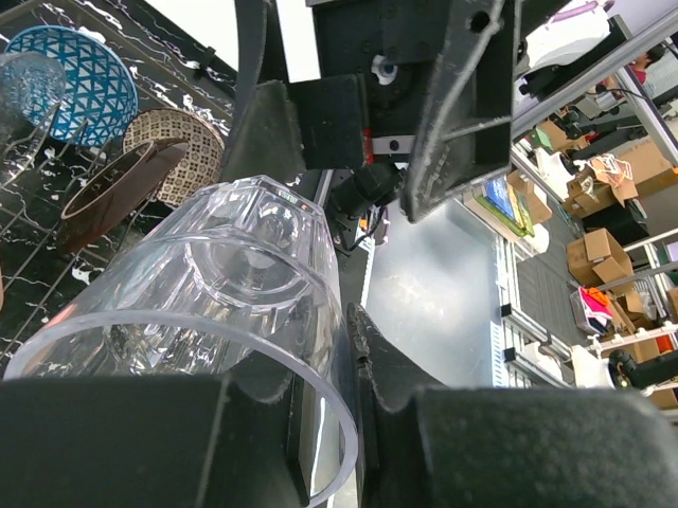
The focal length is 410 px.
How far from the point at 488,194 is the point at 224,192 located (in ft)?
3.108

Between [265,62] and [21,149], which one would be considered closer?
[265,62]

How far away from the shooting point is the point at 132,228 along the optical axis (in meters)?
0.480

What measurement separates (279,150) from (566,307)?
344.7 cm

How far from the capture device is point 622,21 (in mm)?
430

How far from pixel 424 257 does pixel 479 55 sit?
2.255 feet

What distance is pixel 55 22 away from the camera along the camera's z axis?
52.5cm

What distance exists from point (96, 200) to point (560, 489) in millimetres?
393

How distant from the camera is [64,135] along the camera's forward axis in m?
0.440

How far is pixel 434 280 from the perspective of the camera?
0.816 m

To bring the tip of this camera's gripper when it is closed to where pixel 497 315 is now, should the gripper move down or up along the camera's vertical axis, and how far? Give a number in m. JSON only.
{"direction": "down", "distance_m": 0.109}

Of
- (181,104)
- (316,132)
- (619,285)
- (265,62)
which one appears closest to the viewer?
(265,62)

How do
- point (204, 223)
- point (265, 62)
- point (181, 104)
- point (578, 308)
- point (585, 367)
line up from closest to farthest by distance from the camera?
point (204, 223), point (265, 62), point (181, 104), point (585, 367), point (578, 308)

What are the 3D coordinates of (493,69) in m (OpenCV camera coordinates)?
(0.065, -0.081, 0.175)

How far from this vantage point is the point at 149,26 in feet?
2.046

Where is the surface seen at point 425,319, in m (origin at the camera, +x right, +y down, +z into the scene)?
(0.153, 0.111, 0.747)

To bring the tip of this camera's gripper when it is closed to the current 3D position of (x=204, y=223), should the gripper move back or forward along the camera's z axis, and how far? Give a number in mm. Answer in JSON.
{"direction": "back", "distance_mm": 32}

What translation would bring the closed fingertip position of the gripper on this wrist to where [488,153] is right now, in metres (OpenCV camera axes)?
(0.070, -0.067, 0.040)

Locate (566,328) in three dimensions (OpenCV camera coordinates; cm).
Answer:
(164.3, 51.5, 298.3)

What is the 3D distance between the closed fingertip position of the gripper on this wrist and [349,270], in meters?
0.521

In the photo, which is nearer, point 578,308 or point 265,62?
point 265,62

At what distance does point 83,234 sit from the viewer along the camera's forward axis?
14.08 inches

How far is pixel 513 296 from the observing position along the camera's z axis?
0.981 m

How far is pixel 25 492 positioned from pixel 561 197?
165.7 centimetres

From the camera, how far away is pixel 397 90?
218mm

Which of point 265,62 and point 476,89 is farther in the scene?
point 265,62

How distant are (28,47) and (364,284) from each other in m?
0.506
